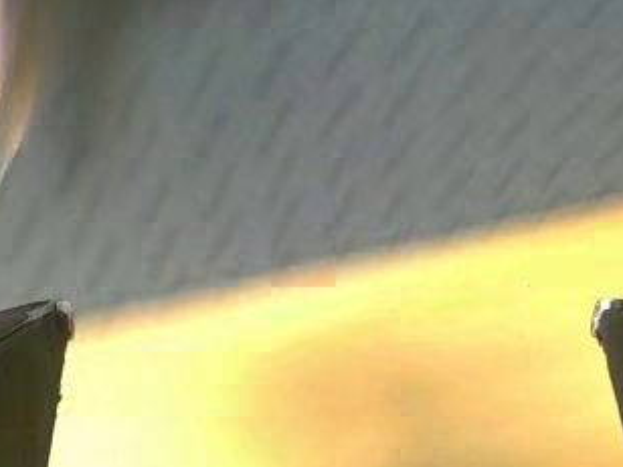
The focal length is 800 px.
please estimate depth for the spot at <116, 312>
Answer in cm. 32.0 cm
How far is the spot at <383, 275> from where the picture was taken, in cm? 33.4 cm
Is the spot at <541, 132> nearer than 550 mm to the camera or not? yes
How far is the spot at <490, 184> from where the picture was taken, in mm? 332 mm
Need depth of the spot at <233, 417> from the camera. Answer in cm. 28.6 cm
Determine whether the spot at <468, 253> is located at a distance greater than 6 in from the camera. yes
